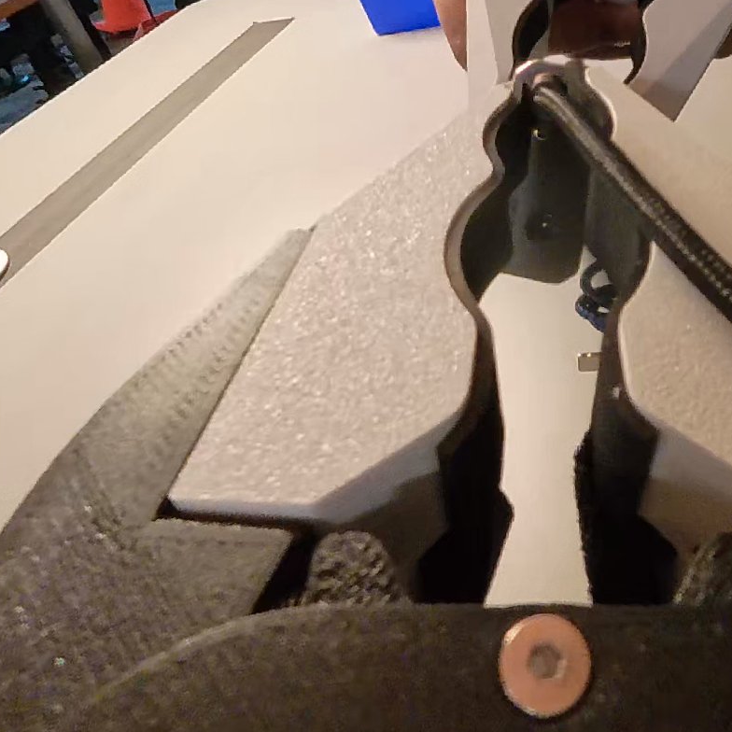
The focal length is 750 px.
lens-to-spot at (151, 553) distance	0.073 m
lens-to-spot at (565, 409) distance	0.249 m
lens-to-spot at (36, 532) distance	0.076 m
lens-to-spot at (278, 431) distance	0.078 m
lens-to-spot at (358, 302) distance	0.088 m
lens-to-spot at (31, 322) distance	0.416 m
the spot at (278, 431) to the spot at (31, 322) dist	0.370 m
